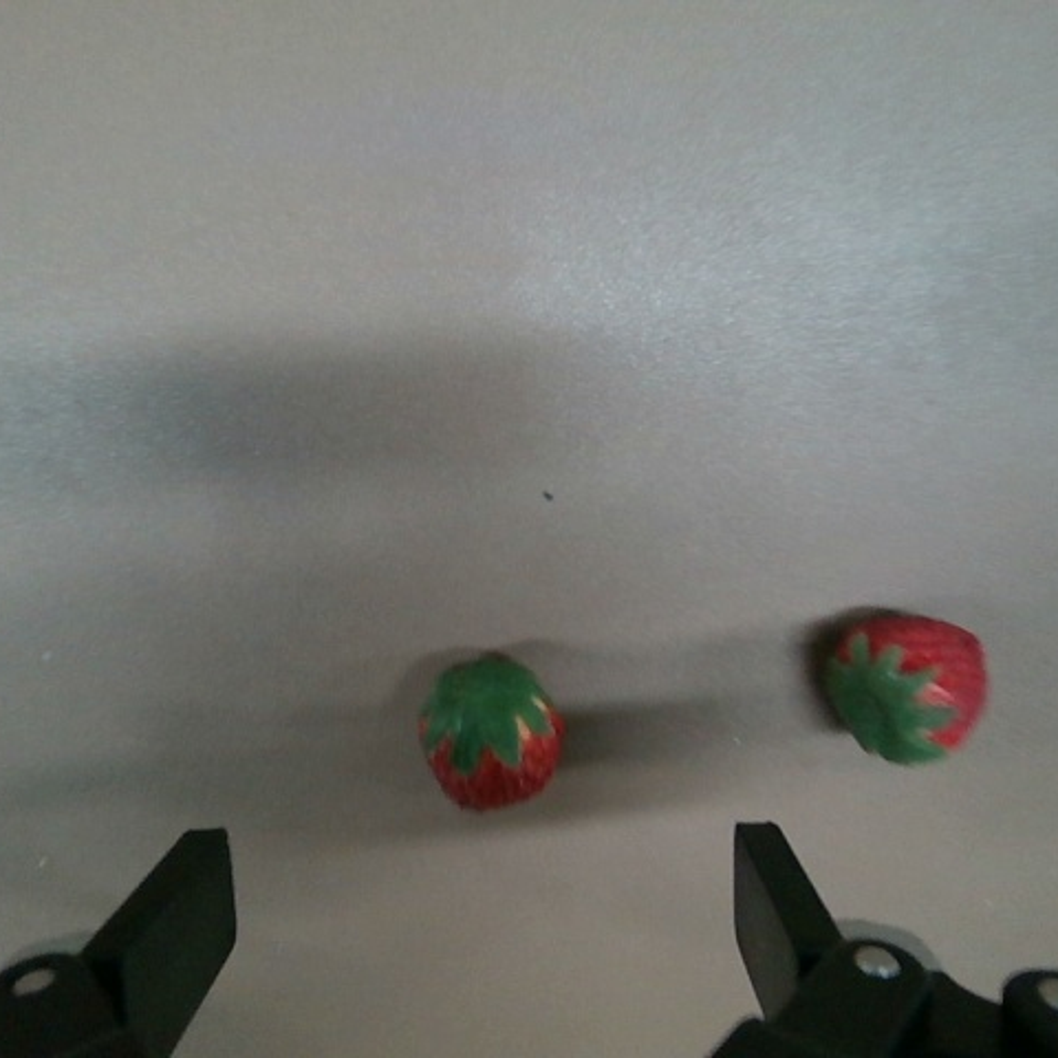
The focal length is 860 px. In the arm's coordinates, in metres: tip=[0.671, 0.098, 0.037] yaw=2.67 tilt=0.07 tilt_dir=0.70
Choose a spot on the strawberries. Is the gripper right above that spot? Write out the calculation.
Strawberries: at (492, 732)
Going straight down, the gripper lands at: (490, 807)
Gap right in the picture ≈ 0.001 m
Gap up in the picture ≈ 0.016 m
Picture right, in the arm's axes = (cos(yaw), sin(yaw)) = (cos(2.67), sin(2.67)) = (-0.891, 0.454)
Picture up, in the arm's axes = (-sin(yaw), cos(yaw)) = (-0.454, -0.891)
Move = gap right × picture right + gap up × picture up = 0.001 × (-0.891, 0.454) + 0.016 × (-0.454, -0.891) = (-0.008, -0.014) m
Goal = tip + move = (0.671, 0.098) + (-0.008, -0.014) = (0.663, 0.084) m
Distance to move = √((-0.008)² + (-0.014)²) = 0.016 m
Lined up (within 0.02 m)? 0.016 < 0.02, so yes
